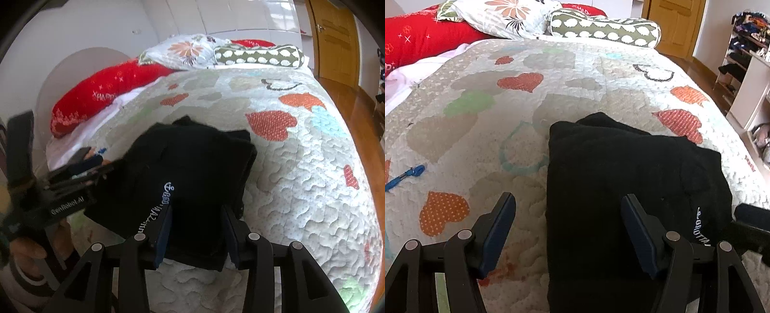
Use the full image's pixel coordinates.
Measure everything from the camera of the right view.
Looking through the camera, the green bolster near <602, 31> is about 52.7 centimeters away.
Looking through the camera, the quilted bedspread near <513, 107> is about 26.1 centimeters away.
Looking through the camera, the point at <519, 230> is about 14.6 centimeters away.
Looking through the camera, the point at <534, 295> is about 11.2 centimeters away.
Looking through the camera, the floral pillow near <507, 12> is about 47.2 centimeters away.
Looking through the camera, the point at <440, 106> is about 25.6 centimeters away.
